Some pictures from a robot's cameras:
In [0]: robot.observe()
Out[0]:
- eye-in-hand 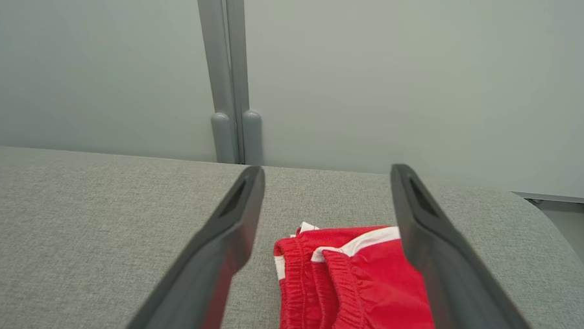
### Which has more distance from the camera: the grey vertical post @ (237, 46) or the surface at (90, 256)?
the grey vertical post @ (237, 46)

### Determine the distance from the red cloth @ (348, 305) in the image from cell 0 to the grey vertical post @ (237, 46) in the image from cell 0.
0.47 m

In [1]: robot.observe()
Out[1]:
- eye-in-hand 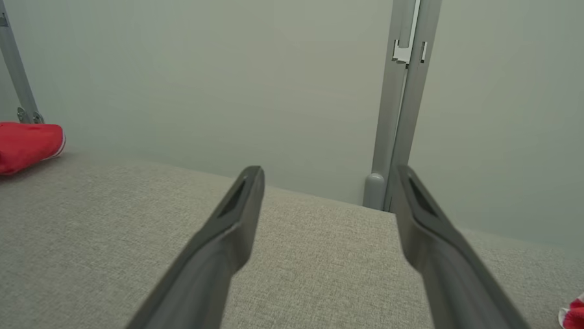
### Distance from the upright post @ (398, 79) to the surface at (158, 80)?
0.49 m

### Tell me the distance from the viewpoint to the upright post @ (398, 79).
0.52 m

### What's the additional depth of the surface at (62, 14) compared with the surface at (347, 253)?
0.41 m

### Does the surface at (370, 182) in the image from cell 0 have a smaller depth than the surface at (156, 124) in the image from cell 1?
yes

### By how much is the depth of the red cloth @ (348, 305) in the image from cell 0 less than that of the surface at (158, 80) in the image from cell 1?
0.48 m

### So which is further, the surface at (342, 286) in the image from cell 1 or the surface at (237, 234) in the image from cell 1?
the surface at (342, 286) in the image from cell 1

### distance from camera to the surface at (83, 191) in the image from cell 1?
0.34 m

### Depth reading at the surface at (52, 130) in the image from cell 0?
0.69 m

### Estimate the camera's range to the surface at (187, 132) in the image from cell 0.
0.68 m

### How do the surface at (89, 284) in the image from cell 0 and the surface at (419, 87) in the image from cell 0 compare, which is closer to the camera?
the surface at (89, 284) in the image from cell 0

